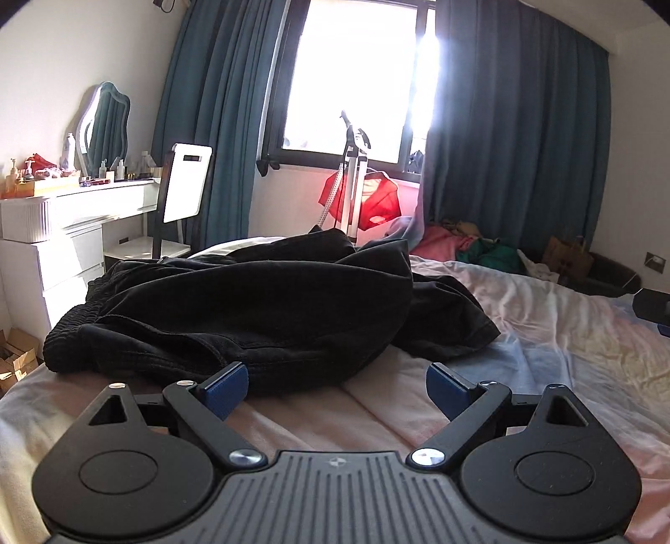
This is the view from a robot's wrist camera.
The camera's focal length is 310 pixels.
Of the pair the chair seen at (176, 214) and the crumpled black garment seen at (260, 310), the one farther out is the chair.
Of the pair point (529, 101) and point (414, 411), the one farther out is point (529, 101).
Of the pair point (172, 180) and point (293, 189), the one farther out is point (293, 189).
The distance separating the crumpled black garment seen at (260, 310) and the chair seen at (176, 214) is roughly one hundred seventeen centimetres.
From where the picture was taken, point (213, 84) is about one hundred fifty-three centimetres away.
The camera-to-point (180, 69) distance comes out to one hundred forty-seven centimetres.
